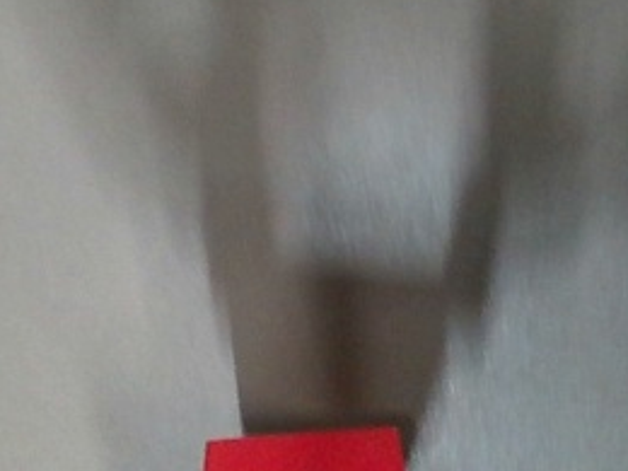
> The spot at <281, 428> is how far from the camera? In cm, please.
18.9 centimetres
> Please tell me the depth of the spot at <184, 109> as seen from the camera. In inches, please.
6.4 inches
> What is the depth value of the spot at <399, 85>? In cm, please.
15.4 centimetres
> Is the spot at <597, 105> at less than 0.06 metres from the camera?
no
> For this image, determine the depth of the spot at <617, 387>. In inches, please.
7.0 inches
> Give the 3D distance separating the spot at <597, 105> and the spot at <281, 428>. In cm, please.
8.8 centimetres
